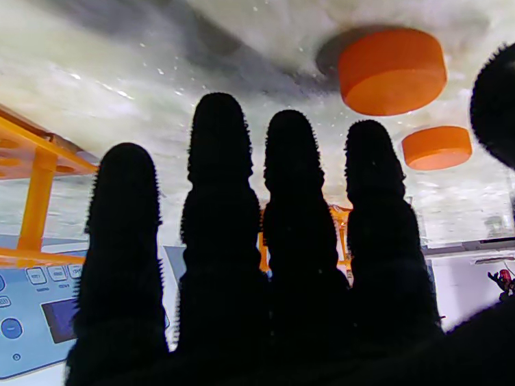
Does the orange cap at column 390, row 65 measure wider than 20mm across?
Yes

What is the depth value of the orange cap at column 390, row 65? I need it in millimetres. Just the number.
107

